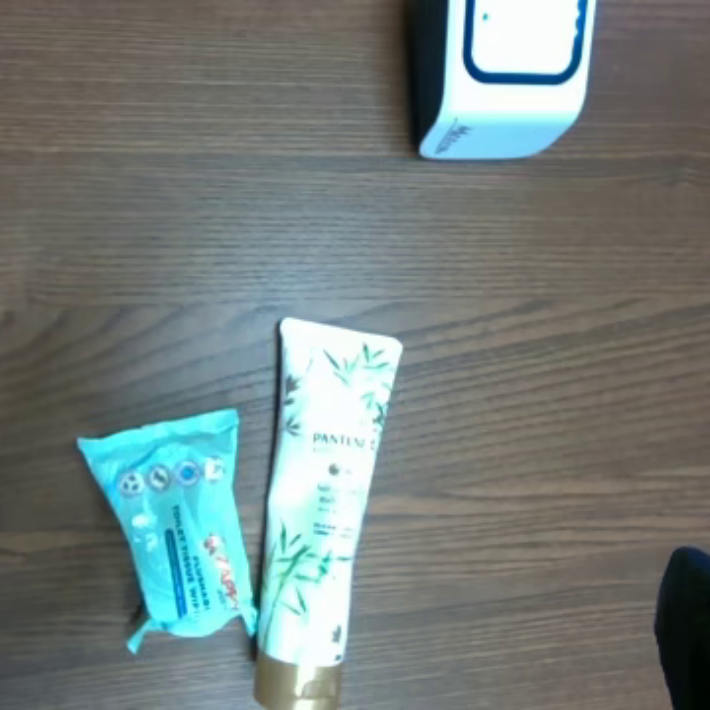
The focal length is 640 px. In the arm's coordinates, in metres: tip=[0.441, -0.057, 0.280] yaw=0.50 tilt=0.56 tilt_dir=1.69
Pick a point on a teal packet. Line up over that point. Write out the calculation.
Teal packet: pixel (162, 464)
Going straight down, the gripper lands at: (201, 444)
Offset right in the image ~ -0.021 m
Offset up in the image ~ -0.010 m
Image right, in the arm's axes = (cos(yaw), sin(yaw)) = (cos(0.50), sin(0.50)) = (0.878, 0.479)
Image up, in the arm's axes = (-sin(yaw), cos(yaw)) = (-0.479, 0.878)
Move = offset right * image right + offset up * image up = -0.021 * (0.878, 0.479) + (-0.010) * (-0.479, 0.878) = (-0.014, -0.019) m
New position = tip + move = (0.441, -0.057) + (-0.014, -0.019) = (0.427, -0.076) m
Length of the move = sqrt((-0.014)**2 + (-0.019)**2) = 0.024 m
Lined up before moving (within 0.02 m)? 0.024 >= 0.02, so no
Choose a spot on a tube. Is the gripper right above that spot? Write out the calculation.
Tube: pixel (338, 361)
Going straight down, the gripper lands at: (201, 444)
Offset right in the image ~ 0.077 m
Offset up in the image ~ 0.047 m
Image right, in the arm's axes = (cos(yaw), sin(yaw)) = (cos(0.50), sin(0.50)) = (0.878, 0.479)
Image up, in the arm's axes = (-sin(yaw), cos(yaw)) = (-0.479, 0.878)
Move = offset right * image right + offset up * image up = 0.077 * (0.878, 0.479) + 0.047 * (-0.479, 0.878) = (0.045, 0.078) m
New position = tip + move = (0.441, -0.057) + (0.045, 0.078) = (0.486, 0.021) m
Length of the move = sqrt(0.045**2 + 0.078**2) = 0.090 m
Lined up (within 0.02 m)? 0.090 >= 0.02, so no
